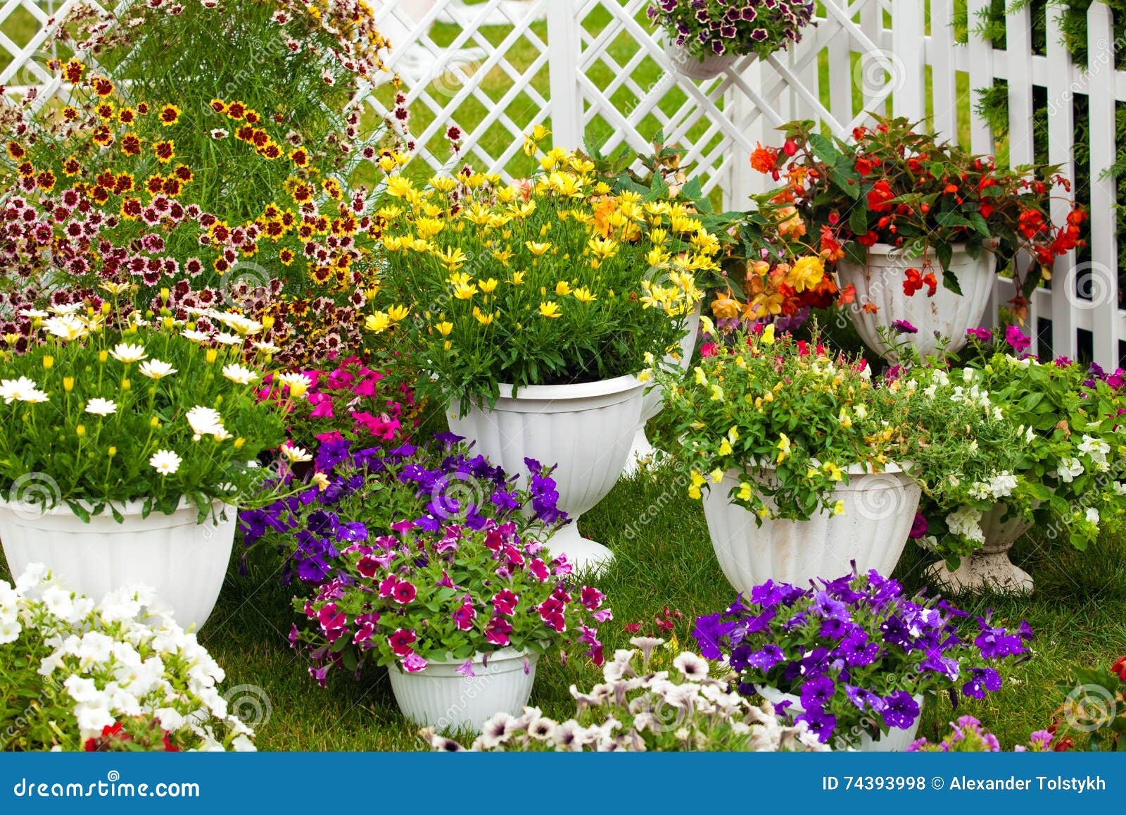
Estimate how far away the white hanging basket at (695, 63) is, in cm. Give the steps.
Edge pixels: (663, 39), (738, 59)
Physical span ~ 26.2 cm
Apparent span = sqrt((738 - 663)**2 + (59 - 39)**2) = 78 px
Focal length ~ 2550 px
Distance = focal length * physical span / apparent span = 2550 * 26.2 / 78 = 856.5 cm
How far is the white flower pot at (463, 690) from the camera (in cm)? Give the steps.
Edge pixels: (392, 692), (536, 672)
Physical span ~ 26.8 cm
Apparent span = sqrt((536 - 392)**2 + (692 - 672)**2) = 145 px
Distance = focal length * physical span / apparent span = 2550 * 26.8 / 145 = 471.3 cm
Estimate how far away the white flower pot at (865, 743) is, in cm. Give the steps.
Edge pixels: (757, 692), (923, 702)
Physical span ~ 29.1 cm
Apparent span = sqrt((923 - 757)**2 + (702 - 692)**2) = 166 px
Distance = focal length * physical span / apparent span = 2550 * 29.1 / 166 = 447.0 cm
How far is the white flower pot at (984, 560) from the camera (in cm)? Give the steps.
Edge pixels: (930, 577), (1031, 577)
Physical span ~ 23.3 cm
Apparent span = 1031 - 930 = 101 px
Distance = focal length * physical span / apparent span = 2550 * 23.3 / 101 = 588.3 cm
